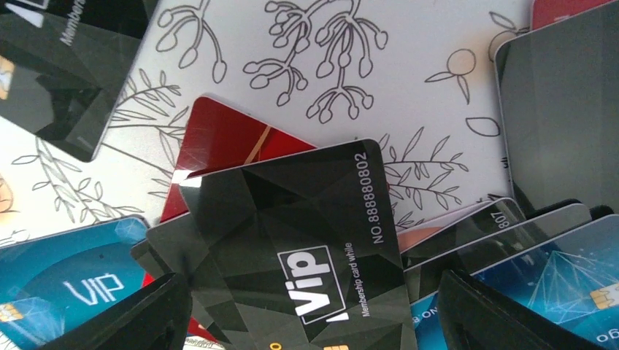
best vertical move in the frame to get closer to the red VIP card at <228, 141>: up
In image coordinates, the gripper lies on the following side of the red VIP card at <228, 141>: right.
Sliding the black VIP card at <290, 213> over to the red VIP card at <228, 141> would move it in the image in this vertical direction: up.
